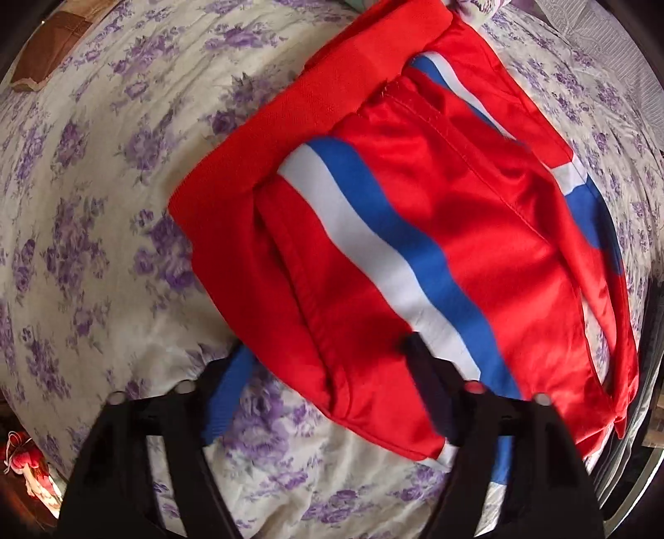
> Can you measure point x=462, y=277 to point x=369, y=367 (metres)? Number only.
0.069
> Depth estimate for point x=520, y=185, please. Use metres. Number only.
0.122
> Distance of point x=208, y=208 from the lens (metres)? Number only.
0.096
